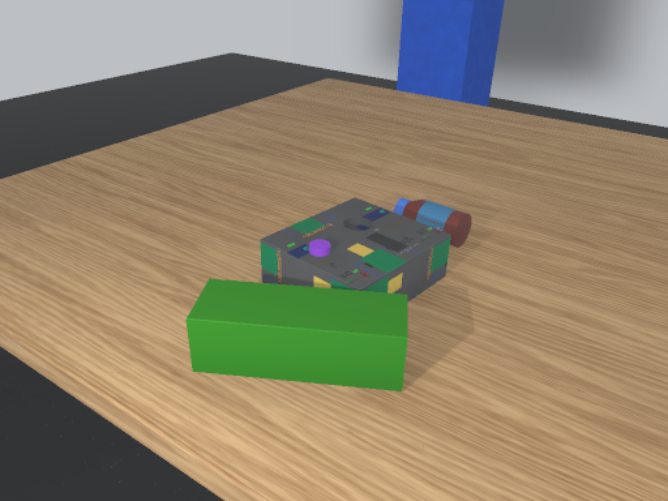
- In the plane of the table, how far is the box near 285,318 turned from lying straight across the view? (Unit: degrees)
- approximately 7°
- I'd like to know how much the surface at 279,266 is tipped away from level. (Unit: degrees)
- approximately 90°
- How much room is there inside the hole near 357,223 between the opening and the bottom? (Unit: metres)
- approximately 0.009 m
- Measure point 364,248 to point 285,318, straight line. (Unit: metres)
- approximately 0.144 m
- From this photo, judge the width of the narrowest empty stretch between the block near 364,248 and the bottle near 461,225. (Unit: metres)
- approximately 0.046 m
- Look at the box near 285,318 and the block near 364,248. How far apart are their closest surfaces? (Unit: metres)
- approximately 0.007 m
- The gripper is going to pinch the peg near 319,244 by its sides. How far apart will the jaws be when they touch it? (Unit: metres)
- approximately 0.021 m
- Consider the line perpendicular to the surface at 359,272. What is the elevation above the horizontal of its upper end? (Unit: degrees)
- approximately 90°
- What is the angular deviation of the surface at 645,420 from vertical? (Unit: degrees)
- approximately 90°
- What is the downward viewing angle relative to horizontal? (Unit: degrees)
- approximately 29°
